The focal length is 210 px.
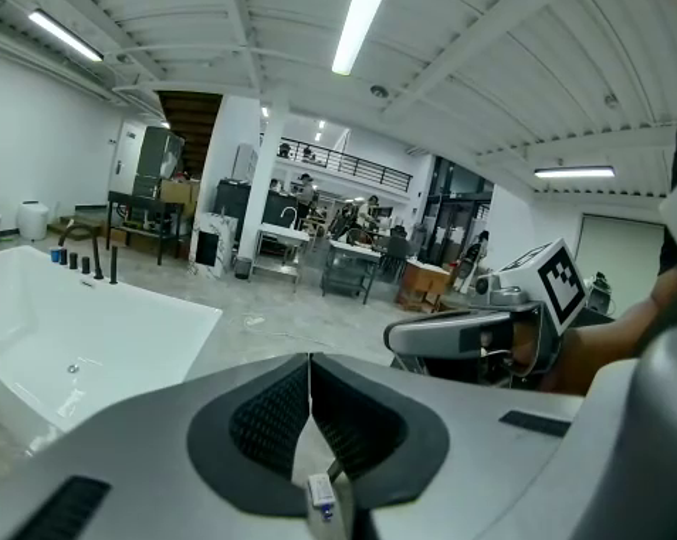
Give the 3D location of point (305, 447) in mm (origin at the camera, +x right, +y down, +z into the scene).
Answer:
(-145, 978, 1005)

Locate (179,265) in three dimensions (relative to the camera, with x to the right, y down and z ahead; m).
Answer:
(-2.164, -0.019, 2.468)

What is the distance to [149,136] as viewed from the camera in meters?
2.25

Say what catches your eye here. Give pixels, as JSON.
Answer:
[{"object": "tub", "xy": [68, 339]}]

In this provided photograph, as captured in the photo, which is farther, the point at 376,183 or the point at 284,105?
the point at 376,183

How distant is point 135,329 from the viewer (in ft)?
1.88

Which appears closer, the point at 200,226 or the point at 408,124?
the point at 200,226

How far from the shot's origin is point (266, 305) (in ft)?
7.50

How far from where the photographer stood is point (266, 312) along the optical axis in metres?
2.15

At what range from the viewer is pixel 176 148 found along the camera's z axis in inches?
105.10

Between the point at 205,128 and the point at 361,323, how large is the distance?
4.30 metres

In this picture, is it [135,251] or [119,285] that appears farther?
[135,251]

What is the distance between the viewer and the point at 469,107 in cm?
200.9

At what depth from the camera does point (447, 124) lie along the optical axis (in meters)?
2.60

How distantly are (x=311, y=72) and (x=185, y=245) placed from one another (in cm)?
301.8

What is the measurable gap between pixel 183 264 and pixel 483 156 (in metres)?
5.08

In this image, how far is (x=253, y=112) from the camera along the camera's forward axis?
3.58m

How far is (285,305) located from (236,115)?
332.3 centimetres
